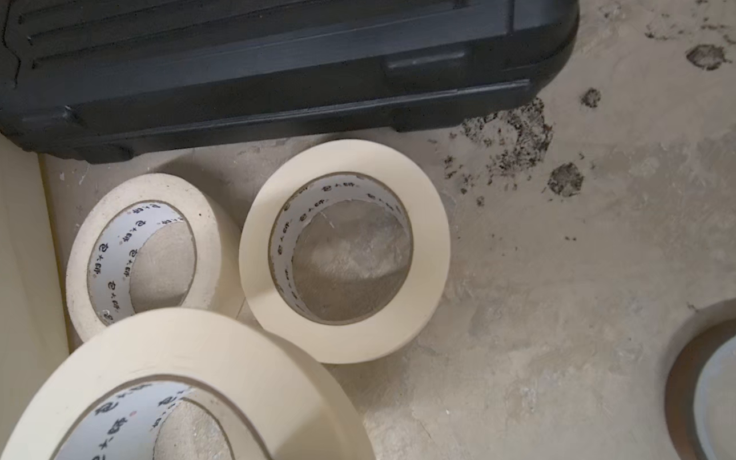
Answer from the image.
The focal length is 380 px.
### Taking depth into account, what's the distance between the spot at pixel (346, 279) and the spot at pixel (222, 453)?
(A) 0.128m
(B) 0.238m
(A)

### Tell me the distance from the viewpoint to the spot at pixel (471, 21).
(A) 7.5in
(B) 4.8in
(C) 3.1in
(A)

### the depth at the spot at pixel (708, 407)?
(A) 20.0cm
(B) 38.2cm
(A)

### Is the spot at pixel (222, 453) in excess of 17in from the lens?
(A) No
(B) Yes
(A)

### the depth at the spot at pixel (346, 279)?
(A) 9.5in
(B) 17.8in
(A)

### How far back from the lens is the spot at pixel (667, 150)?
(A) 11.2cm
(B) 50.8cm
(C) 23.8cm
(C)

